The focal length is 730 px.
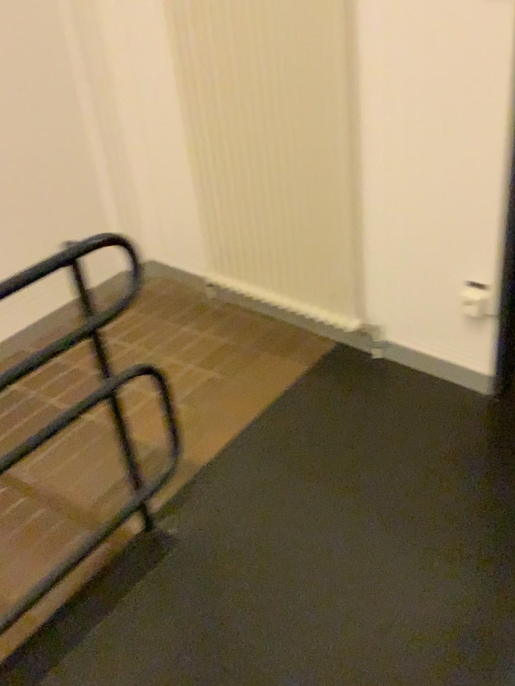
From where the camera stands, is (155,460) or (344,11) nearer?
(344,11)

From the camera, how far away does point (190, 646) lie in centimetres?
174

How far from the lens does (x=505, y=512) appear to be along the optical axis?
1974 mm

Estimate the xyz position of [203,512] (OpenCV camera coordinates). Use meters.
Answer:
(-0.16, 0.49, 2.12)

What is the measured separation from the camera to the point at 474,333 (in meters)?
2.36

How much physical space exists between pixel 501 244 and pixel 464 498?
75 centimetres

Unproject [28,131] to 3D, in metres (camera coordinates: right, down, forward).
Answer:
(-0.88, -0.82, 2.83)

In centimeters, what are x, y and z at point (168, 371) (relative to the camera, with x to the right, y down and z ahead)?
(-33, 11, 274)

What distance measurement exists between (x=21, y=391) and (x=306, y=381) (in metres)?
1.07

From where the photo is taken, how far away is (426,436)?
89.8 inches

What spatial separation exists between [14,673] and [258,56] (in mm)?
1896

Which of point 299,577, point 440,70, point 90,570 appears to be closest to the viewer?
point 299,577

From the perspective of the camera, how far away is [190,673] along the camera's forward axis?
1676mm

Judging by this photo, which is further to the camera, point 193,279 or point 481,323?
point 193,279

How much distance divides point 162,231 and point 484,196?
5.38 feet

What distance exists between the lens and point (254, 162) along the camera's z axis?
101 inches

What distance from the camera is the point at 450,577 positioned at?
1815 millimetres

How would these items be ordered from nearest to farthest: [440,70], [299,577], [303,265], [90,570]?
1. [299,577]
2. [440,70]
3. [90,570]
4. [303,265]

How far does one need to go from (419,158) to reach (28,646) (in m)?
1.72

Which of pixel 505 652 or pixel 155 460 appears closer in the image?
pixel 505 652

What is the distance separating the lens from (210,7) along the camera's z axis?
238 cm

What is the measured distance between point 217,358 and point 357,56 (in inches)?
47.6

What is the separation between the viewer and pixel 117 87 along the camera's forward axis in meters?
2.97
